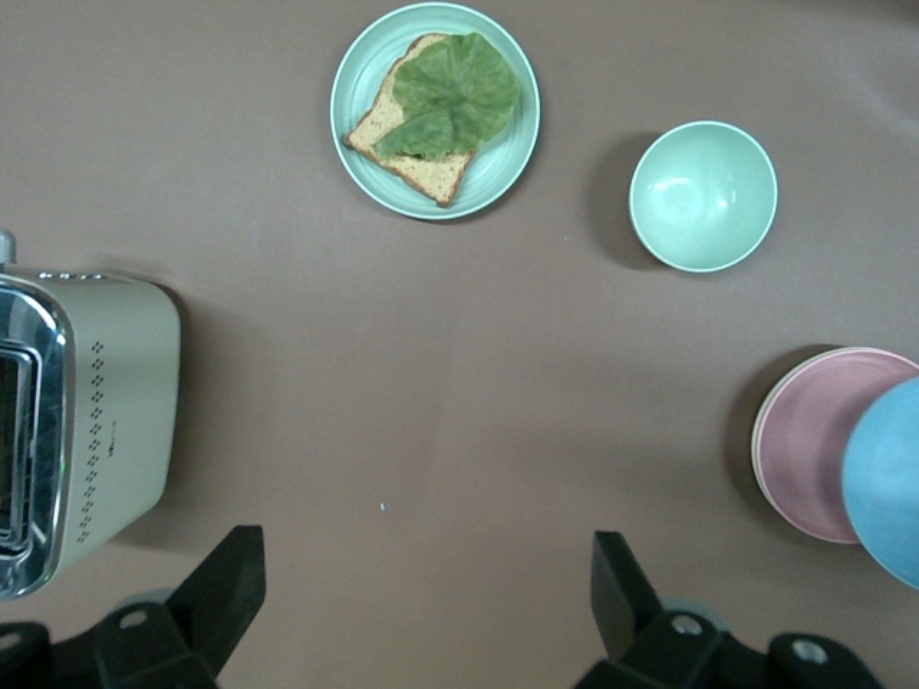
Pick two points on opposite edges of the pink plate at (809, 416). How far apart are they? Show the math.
Actual size ≈ 18.6 cm
Opposite edges: (791, 523), (855, 348)
Apparent size = √((855 − 791)² + (523 − 348)²) = 186 px
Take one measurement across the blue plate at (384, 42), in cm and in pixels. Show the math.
Actual size ≈ 19.8 cm
Opposite edges: (330, 111), (539, 111)
Apparent size = 539 − 330 = 209 px
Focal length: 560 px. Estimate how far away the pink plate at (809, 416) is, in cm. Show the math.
Distance = focal length × actual size ÷ apparent size = 560 × 18.6 ÷ 186 = 56.0 cm
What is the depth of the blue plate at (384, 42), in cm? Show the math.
Distance = focal length × actual size ÷ apparent size = 560 × 19.8 ÷ 209 = 53.1 cm
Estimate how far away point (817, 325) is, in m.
0.565
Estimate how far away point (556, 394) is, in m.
0.577
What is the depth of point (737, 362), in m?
0.571
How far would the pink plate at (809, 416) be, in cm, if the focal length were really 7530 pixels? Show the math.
Distance = focal length × actual size ÷ apparent size = 7530 × 18.6 ÷ 186 = 753.0 cm
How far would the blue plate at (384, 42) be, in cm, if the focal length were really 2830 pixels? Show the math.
Distance = focal length × actual size ÷ apparent size = 2830 × 19.8 ÷ 209 = 268.1 cm
